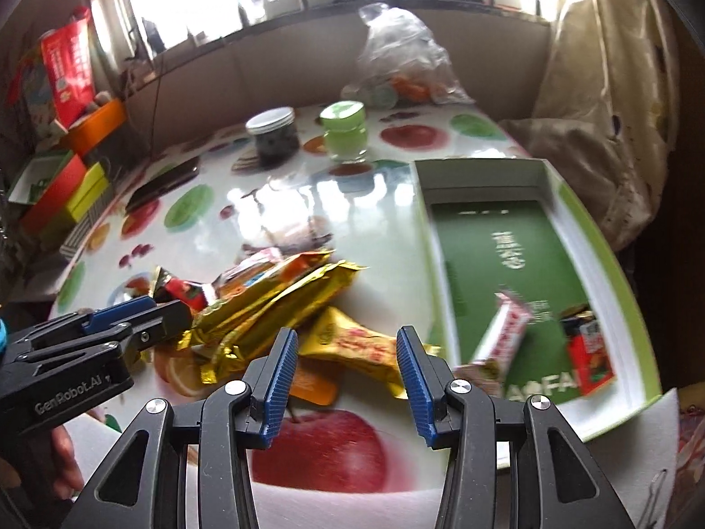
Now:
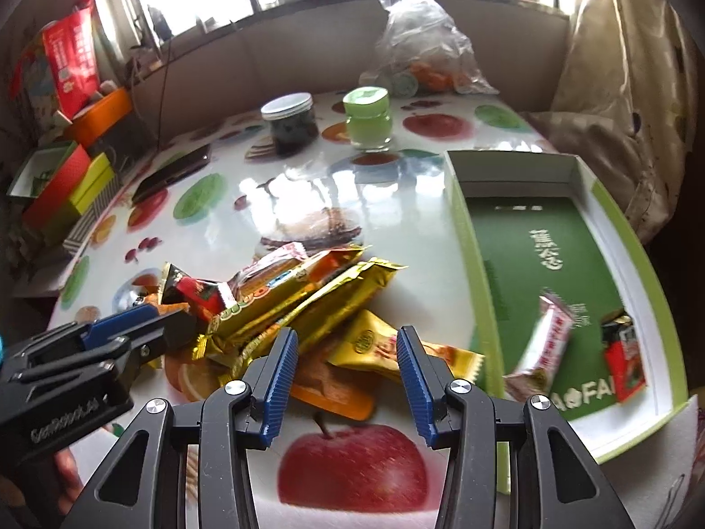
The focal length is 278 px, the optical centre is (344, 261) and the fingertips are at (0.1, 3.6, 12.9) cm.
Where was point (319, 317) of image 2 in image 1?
[288, 312]
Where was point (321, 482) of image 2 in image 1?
[290, 463]
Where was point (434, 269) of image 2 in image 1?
[397, 269]
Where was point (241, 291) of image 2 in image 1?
[222, 290]
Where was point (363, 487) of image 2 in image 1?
[326, 468]
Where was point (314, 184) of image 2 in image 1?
[301, 193]
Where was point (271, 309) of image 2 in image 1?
[248, 305]
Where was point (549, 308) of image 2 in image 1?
[504, 303]
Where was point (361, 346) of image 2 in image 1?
[325, 338]
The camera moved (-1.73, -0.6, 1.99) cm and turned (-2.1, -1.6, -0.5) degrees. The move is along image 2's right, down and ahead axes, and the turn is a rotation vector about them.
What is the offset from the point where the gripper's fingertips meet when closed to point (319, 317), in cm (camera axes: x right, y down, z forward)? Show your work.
Same point in image 1: (288, 312)
Lens distortion: too large to triangulate
Depth by eye ≈ 15.5 cm
Right of the camera = (x − centre x) × depth / focal length = (319 − 344) × 15.5 / 278 = -1.4 cm
Down from the camera = (y − centre y) × depth / focal length = (317 − 261) × 15.5 / 278 = 3.1 cm
From the fingertips = (right, down, depth) − fingertips = (-1.4, 3.1, 15.5) − (0.1, 3.6, 12.9) = (-1.5, -0.5, 2.6) cm
If I closed now, would that point be between the fingertips? no
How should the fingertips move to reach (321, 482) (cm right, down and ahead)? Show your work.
Same point in image 1: (290, 463)
Lens distortion: too large to triangulate
Depth by eye ≈ 11.6 cm
Right of the camera ≈ -1.2 cm
Down from the camera ≈ 12.1 cm
From the fingertips = (right, down, depth) − fingertips = (-1.2, 12.1, 11.6) − (0.1, 3.6, 12.9) = (-1.3, 8.5, -1.3) cm
If I closed now, would that point be between the fingertips? no
